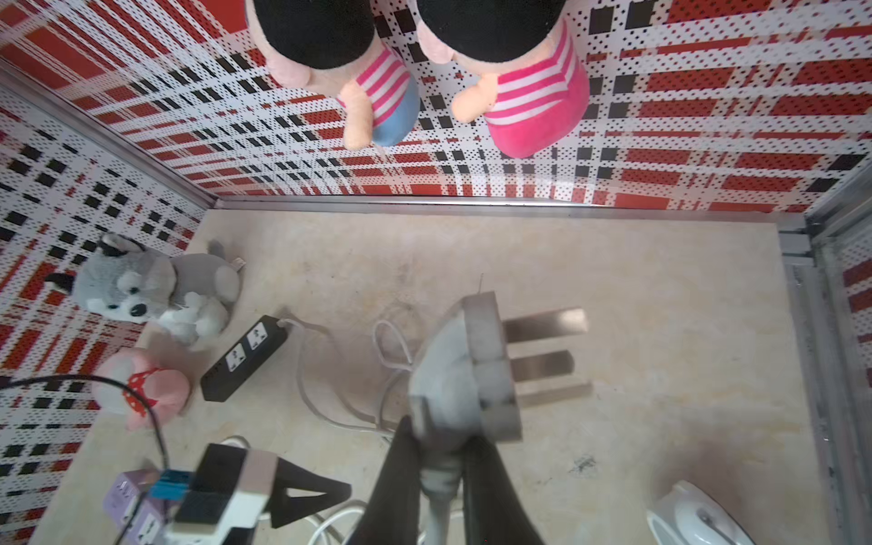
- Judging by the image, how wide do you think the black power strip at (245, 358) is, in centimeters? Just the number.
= 6.0
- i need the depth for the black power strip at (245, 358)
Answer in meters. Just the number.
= 0.530
